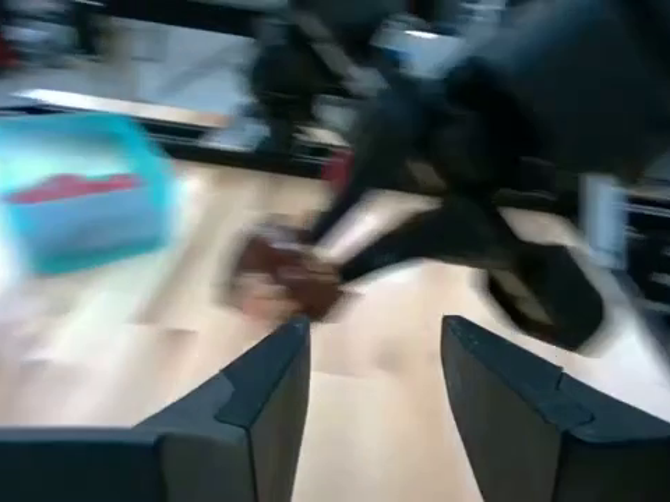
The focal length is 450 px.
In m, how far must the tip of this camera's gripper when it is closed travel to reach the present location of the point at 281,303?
0.040

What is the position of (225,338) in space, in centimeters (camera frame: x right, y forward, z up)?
(-7.7, 31.7, -6.1)

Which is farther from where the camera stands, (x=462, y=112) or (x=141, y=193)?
(x=141, y=193)

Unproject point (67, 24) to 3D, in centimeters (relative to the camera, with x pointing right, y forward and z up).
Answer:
(-220.4, 371.0, 187.0)

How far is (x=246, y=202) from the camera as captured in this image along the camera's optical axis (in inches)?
19.09

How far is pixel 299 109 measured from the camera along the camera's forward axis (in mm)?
540

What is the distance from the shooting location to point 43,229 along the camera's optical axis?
0.330 m

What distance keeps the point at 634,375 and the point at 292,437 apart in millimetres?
348

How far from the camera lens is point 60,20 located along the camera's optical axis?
3.724 m

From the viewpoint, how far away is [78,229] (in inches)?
13.56

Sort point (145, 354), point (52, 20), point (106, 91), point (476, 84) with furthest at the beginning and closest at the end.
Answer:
point (52, 20)
point (106, 91)
point (145, 354)
point (476, 84)

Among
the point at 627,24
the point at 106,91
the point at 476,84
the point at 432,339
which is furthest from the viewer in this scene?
the point at 106,91

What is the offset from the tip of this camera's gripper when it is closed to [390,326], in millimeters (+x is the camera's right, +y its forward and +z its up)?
(32, 239, -39)

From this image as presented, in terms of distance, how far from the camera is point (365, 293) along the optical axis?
0.379m

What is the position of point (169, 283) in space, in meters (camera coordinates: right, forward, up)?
(-0.132, 0.359, -0.026)

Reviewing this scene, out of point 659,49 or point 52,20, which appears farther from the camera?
point 52,20

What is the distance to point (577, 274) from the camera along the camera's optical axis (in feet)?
0.564

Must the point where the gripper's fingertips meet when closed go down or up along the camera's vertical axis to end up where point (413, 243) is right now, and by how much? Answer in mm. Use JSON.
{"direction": "up", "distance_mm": 23}

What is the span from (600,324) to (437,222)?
74 millimetres

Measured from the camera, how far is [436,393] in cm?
29.9

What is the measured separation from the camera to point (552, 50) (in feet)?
0.406

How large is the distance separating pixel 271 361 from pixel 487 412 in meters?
0.040

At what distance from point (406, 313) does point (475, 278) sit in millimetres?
92

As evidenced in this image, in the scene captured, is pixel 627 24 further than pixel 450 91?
No

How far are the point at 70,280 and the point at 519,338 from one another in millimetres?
354

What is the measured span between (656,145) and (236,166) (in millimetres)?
482

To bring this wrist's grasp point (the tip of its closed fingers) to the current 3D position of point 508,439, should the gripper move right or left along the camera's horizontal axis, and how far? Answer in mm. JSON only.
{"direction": "right", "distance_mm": 18}
